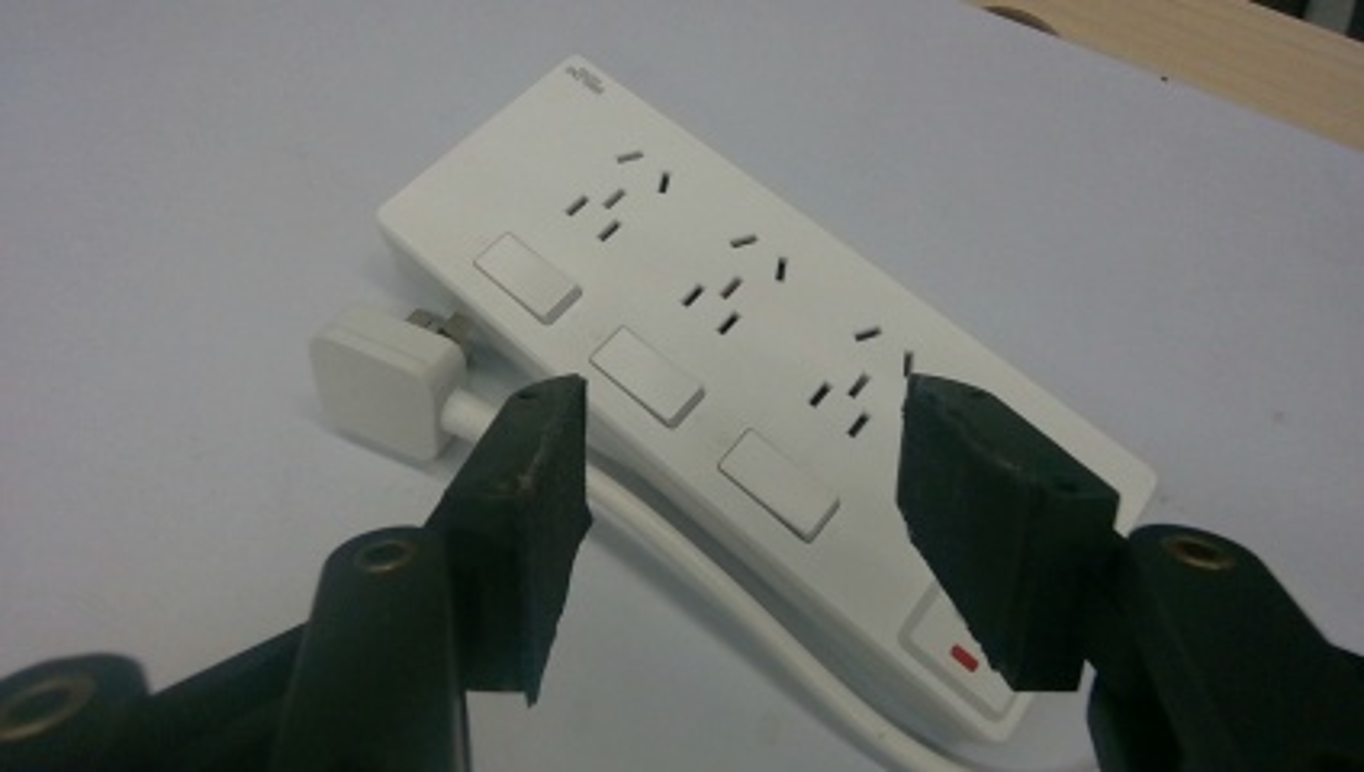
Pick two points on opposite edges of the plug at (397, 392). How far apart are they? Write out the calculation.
Actual size: about 4.0 cm
Edges: (384, 312), (409, 457)
Size in pixels = sqrt((409 - 384)^2 + (457 - 312)^2) = 147 px
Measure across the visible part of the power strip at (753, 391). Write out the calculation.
Actual size: about 8.7 cm
Edges: (673, 501), (855, 255)
Size in pixels = sqrt((855 - 673)^2 + (501 - 255)^2) = 306 px
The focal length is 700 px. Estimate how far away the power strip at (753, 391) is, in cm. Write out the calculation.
Depth = focal length * actual size / size in pixels = 700 * 8.7 / 306 = 19.9 cm
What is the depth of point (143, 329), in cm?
20.7
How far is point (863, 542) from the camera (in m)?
0.169
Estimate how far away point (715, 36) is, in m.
0.262
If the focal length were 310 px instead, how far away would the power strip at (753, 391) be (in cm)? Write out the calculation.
Depth = focal length * actual size / size in pixels = 310 * 8.7 / 306 = 8.8 cm
